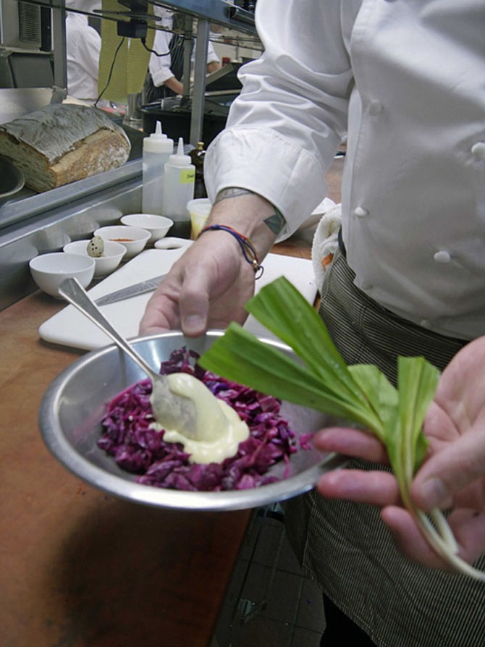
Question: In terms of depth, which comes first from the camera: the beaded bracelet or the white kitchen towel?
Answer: the beaded bracelet

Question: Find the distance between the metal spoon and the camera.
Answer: 67.0 centimeters

